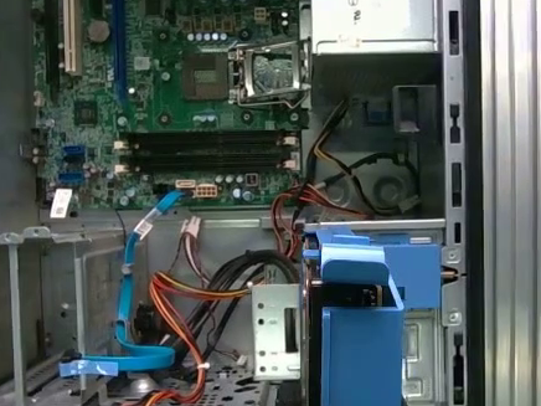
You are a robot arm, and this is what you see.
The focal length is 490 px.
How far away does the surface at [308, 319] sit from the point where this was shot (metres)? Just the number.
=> 0.124
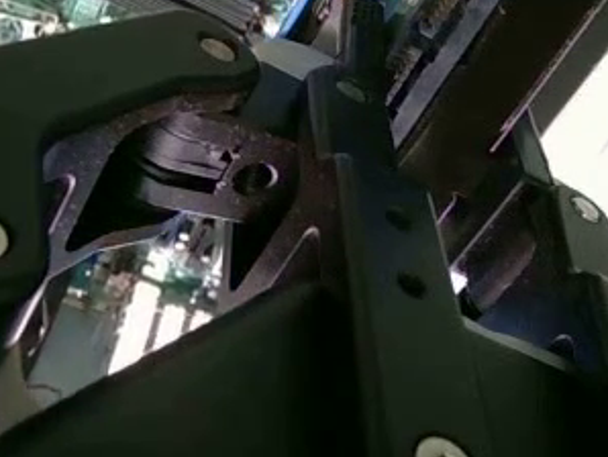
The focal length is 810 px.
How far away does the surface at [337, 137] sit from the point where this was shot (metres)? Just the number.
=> 0.102
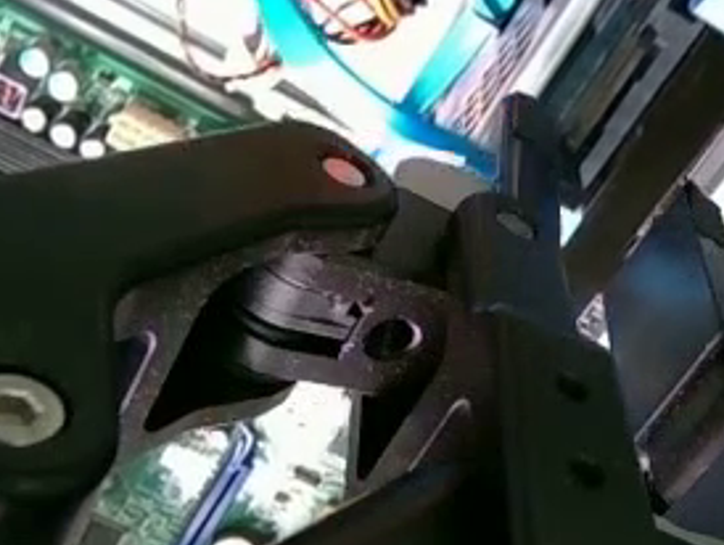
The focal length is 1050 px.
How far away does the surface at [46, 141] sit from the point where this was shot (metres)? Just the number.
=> 0.328
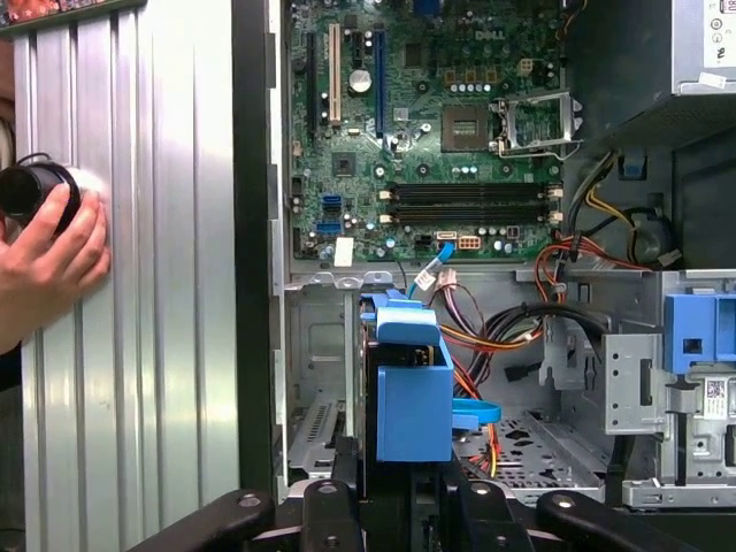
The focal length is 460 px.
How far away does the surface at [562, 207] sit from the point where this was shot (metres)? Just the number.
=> 0.414
